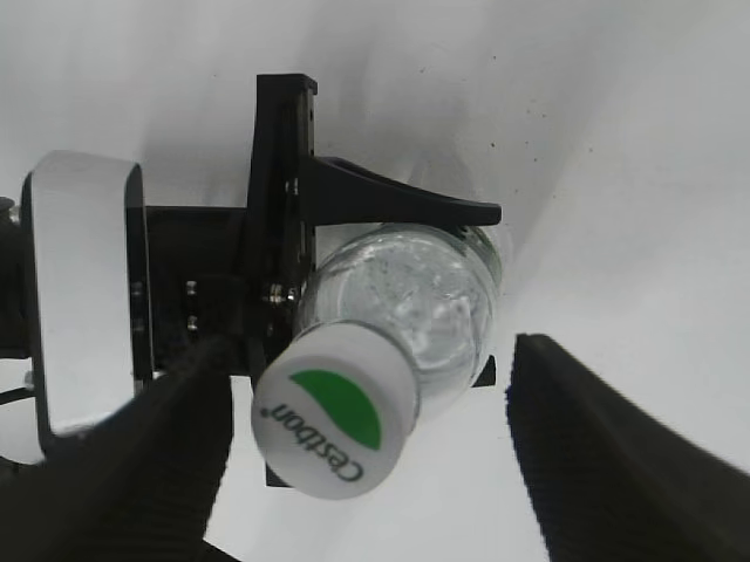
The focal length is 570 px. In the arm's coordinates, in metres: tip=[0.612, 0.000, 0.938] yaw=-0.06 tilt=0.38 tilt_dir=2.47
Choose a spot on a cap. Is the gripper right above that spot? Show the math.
Cap: at (334, 409)
Spot straight below the gripper: (372, 379)
Error right in the image ≈ -0.002 m
Error up in the image ≈ 0.001 m
Image right, in the arm's axes = (cos(yaw), sin(yaw)) = (cos(-0.06), sin(-0.06)) = (0.998, -0.060)
Image up, in the arm's axes = (-sin(yaw), cos(yaw)) = (0.060, 0.998)
Move = error right × image right + error up × image up = -0.002 × (0.998, -0.060) + 0.001 × (0.060, 0.998) = (-0.002, 0.001) m
New position = tip + move = (0.612, 0.000) + (-0.002, 0.001) = (0.610, 0.001) m
Distance to move = √((-0.002)² + 0.001²) = 0.002 m
Lined up (within 0.02 m)? 0.002 < 0.02, so yes
